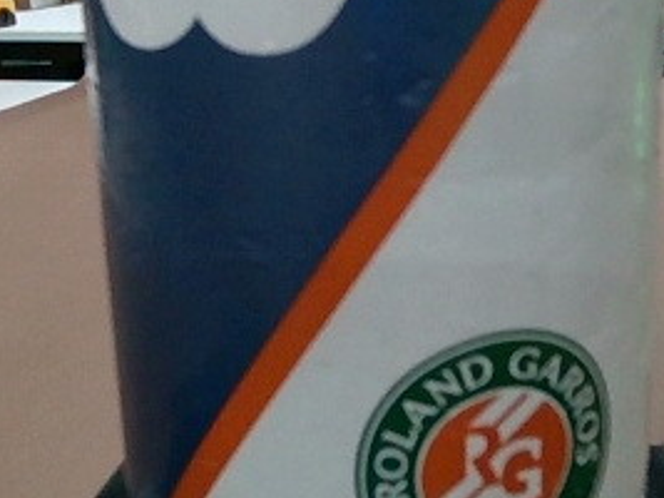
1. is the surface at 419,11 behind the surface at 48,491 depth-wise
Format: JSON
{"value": false}
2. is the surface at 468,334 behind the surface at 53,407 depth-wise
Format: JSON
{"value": false}
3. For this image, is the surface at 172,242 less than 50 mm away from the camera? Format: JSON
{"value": false}
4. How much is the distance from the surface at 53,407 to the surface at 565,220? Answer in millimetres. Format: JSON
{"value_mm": 318}
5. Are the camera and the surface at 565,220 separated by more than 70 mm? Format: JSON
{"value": true}
